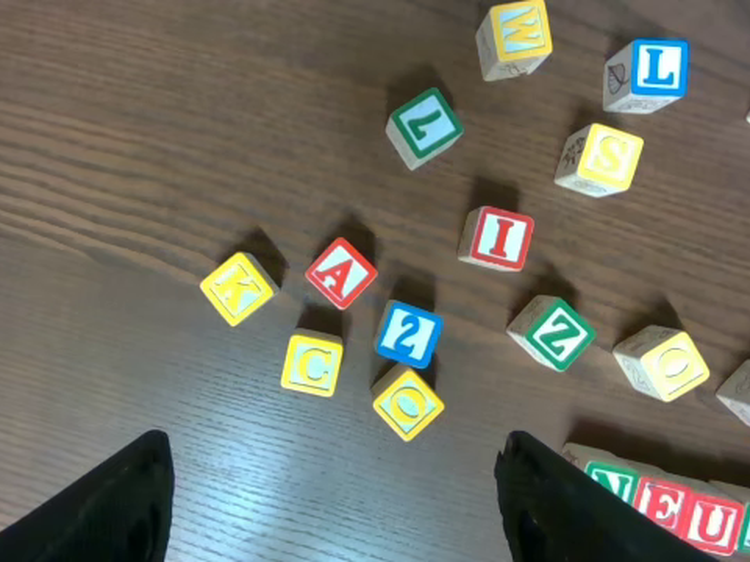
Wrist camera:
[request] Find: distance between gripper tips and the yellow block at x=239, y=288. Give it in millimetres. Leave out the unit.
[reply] 190
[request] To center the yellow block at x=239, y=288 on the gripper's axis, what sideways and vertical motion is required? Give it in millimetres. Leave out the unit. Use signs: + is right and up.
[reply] (-49, -53)
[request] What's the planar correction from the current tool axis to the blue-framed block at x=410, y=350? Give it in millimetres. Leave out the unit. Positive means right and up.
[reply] (43, -83)
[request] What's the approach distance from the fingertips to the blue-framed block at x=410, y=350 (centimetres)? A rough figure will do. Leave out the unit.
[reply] 16
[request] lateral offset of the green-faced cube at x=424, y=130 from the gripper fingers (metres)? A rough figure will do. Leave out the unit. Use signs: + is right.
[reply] 0.05
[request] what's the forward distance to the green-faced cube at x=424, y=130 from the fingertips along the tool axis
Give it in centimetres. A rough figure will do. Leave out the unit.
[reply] 21
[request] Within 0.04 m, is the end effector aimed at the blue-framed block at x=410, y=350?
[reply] nope
